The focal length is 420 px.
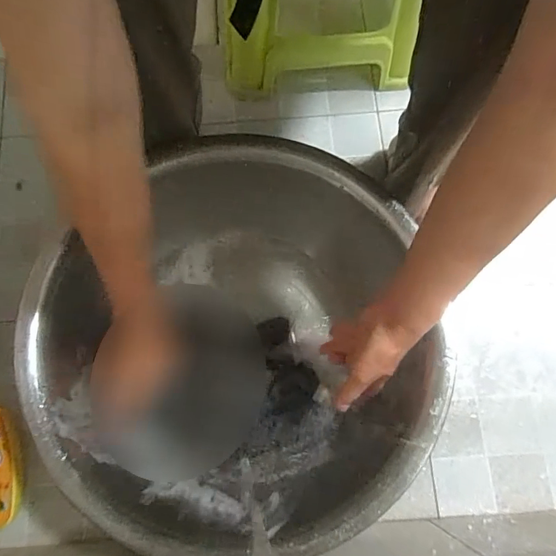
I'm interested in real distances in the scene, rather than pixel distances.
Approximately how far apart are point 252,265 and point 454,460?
37.5cm

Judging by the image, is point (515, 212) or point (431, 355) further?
point (431, 355)

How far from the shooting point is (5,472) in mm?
472

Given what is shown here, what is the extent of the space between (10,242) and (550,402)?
2.602 ft

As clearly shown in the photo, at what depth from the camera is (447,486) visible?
539 millimetres

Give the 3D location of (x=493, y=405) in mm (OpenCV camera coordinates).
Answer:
(287, 171, 569)

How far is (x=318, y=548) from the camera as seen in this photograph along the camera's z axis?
383mm

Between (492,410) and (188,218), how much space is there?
1.604 feet

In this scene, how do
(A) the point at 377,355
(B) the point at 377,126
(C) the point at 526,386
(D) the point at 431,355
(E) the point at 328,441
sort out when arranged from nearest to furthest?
1. (A) the point at 377,355
2. (D) the point at 431,355
3. (E) the point at 328,441
4. (C) the point at 526,386
5. (B) the point at 377,126

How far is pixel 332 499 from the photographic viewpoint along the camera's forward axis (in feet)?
1.56

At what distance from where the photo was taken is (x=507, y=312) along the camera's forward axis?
0.61 meters

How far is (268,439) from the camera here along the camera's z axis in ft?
1.73

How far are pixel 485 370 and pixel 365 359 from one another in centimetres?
25.5

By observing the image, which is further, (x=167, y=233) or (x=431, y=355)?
(x=167, y=233)

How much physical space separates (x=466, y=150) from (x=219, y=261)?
0.36m

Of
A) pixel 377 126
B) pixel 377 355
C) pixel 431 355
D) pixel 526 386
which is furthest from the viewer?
pixel 377 126

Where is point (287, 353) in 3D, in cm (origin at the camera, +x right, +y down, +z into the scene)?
(1.3, 10.4, 58.1)

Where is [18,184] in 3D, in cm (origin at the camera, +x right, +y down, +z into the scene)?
(-39.1, -13.9, 63.2)

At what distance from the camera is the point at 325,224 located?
61.1 centimetres

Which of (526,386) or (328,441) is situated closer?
(328,441)

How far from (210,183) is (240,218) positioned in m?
0.06

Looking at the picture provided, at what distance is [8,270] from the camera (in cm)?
60.4

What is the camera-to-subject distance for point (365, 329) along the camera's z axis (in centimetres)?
57.0
